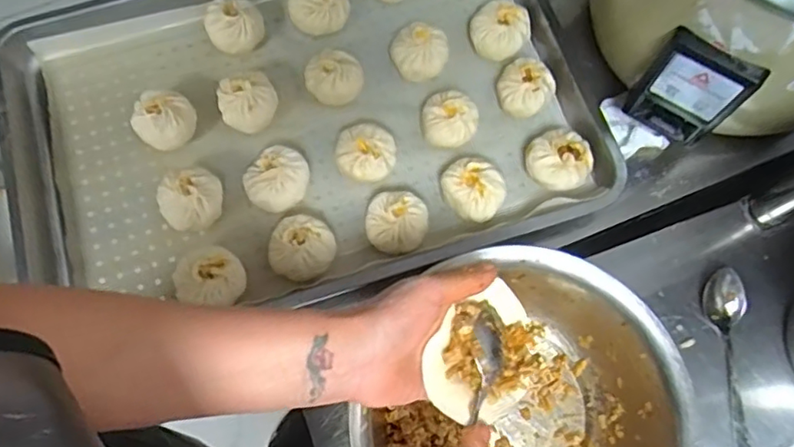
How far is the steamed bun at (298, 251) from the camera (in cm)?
57.8
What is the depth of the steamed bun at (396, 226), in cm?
58.6
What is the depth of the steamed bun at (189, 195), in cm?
59.6
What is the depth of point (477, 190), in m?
0.573
